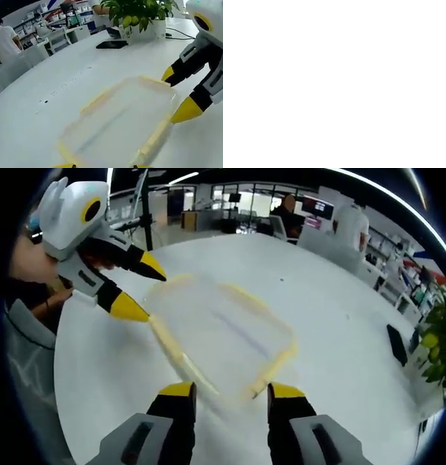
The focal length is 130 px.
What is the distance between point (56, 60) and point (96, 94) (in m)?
0.516

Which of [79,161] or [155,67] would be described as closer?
[79,161]

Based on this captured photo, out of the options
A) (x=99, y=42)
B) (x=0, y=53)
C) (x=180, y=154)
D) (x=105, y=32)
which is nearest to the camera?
(x=180, y=154)

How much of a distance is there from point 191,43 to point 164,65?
216mm

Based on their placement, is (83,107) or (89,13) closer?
(83,107)

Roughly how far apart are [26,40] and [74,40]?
283.0cm

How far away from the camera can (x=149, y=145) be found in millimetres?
174

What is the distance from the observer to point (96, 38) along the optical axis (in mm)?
940

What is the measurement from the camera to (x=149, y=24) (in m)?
0.565

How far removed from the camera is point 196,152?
0.148m

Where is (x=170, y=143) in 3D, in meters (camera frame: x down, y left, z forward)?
(0.092, -0.099, 0.175)

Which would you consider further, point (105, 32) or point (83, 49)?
point (105, 32)

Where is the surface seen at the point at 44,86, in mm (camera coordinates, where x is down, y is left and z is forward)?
(2, 264, 456)

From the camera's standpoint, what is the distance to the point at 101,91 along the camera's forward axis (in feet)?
1.093

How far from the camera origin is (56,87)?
421 millimetres

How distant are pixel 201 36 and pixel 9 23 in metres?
5.887

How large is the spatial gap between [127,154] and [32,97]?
1.350ft

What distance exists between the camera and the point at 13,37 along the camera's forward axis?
164.2cm

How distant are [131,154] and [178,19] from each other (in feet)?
5.358

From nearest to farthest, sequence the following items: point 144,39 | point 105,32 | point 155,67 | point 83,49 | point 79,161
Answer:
1. point 79,161
2. point 155,67
3. point 144,39
4. point 83,49
5. point 105,32

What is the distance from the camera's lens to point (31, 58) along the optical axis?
0.829m

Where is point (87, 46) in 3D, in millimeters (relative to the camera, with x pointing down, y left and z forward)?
(-245, 148, 785)

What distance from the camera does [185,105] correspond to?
0.142m
